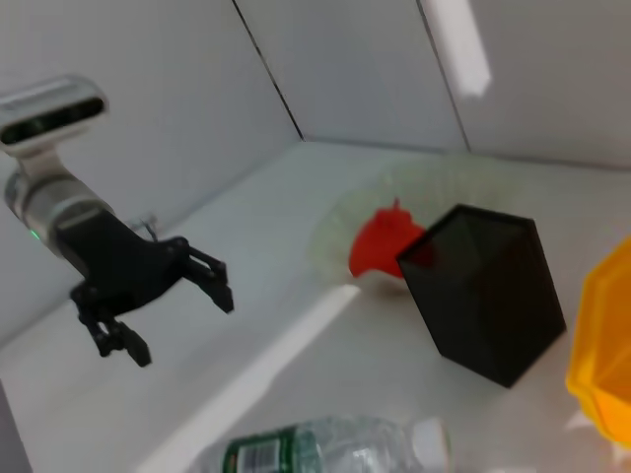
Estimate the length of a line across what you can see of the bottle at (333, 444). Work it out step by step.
Real span ≈ 16.8 cm
Endpoints: (215, 444), (447, 444)
Span in the image = 447 − 215 = 232 px
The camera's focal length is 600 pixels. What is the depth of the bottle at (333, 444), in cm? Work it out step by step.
Distance = focal length × real span ÷ span in the image = 600 × 16.8 ÷ 232 = 43.4 cm
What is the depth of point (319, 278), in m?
0.670
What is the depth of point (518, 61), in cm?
61.5
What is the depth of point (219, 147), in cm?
101.4
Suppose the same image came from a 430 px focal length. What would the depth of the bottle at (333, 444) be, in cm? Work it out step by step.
Distance = focal length × real span ÷ span in the image = 430 × 16.8 ÷ 232 = 31.1 cm
